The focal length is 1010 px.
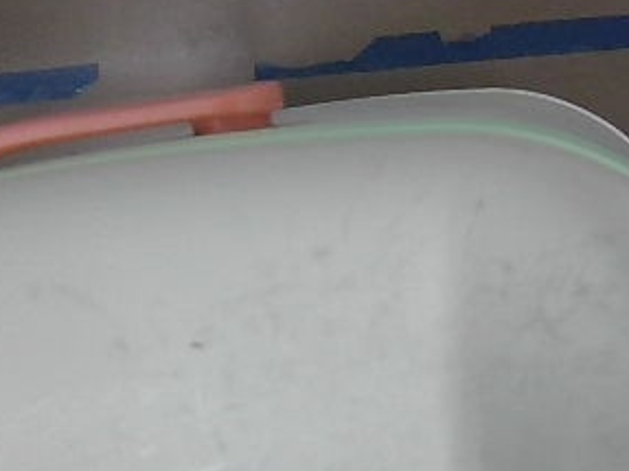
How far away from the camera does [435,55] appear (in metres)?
0.311

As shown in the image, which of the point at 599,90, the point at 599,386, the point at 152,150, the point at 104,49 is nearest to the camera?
the point at 599,386

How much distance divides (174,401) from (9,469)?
0.029 metres

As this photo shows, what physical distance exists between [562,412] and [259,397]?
1.71 inches

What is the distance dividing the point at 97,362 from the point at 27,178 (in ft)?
0.111

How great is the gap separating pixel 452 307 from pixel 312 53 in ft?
0.633

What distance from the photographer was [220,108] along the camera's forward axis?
0.624ft

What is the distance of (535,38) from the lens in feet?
0.991

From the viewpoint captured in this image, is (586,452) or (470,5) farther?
(470,5)

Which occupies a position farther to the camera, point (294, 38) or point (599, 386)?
point (294, 38)

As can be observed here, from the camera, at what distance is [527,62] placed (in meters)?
0.304

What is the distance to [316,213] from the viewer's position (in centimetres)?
14.6

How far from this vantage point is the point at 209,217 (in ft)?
0.493

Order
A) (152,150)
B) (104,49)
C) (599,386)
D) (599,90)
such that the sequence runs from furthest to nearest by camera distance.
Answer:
(104,49), (599,90), (152,150), (599,386)

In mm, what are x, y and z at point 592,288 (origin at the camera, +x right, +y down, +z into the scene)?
(39, 7, 137)

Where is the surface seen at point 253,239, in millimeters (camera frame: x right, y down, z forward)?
(-9, 1, 148)

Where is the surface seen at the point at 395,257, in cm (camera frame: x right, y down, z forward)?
(1.1, 0.3, 14.2)

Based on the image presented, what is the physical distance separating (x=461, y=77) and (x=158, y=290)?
0.181m

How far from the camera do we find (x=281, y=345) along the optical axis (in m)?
0.146

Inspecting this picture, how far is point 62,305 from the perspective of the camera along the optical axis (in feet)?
0.510

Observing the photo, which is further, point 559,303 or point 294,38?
point 294,38

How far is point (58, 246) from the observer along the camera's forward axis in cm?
15.7
